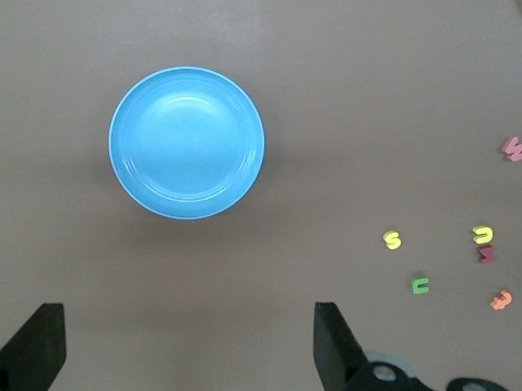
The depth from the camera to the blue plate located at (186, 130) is 55.7 cm.
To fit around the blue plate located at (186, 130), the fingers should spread 19.7 cm.
